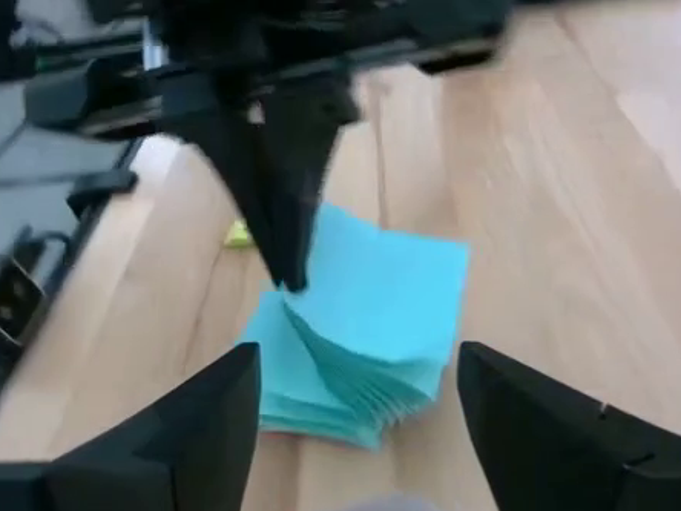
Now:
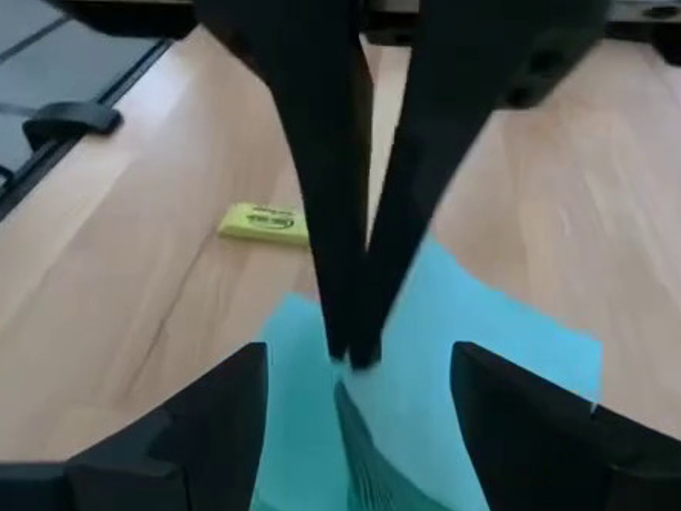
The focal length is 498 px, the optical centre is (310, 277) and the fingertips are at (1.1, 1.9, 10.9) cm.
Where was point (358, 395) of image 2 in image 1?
[297, 307]
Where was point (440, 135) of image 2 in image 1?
[295, 163]
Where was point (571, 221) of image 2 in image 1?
[493, 179]
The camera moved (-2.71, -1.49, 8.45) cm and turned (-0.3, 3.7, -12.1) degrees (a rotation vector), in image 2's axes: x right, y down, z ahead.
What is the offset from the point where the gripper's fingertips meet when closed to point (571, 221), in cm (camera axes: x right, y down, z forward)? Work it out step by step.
In image 1: (493, 179)
Lens distortion: small
Without the rotation = (493, 179) rotated by (0.3, -3.7, 12.1) degrees = (474, 215)
Parallax in x = 474 - 571 = -97 px
Pixels from centre = 474 - 310 = 164 px
Depth = (focal length * move right - pixels from centre * move ahead) / parallax = (498 * (-2.71) - 164 * 8.45) / (-97) = (-1349.58 - 1385.8) / (-97) = -2735.38 / (-97) = 28.2 cm
Right of the camera = (x - centre x) * depth / focal length = (571 - 310) * 28.2 / 498 = 14.8 cm
Down from the camera = (y - centre y) * depth / focal length = (221 - 277) * 28.2 / 498 = -3.2 cm
From the fingertips = (right, down, depth) - fingertips = (14.8, -3.2, 28.2) - (1.1, 1.9, 10.9) = (13.7, -5.1, 17.3) cm
Between the fingers? no
